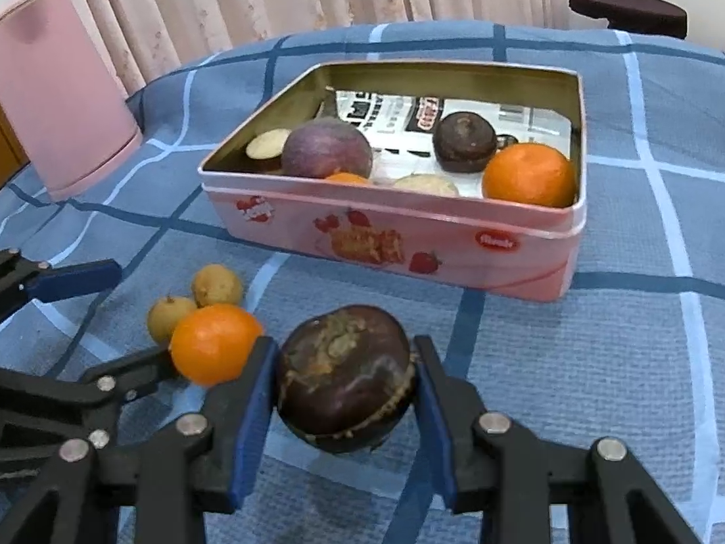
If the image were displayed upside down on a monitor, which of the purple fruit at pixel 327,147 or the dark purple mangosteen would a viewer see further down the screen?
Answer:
the purple fruit
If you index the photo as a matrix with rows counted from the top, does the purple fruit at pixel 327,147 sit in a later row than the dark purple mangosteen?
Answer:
no
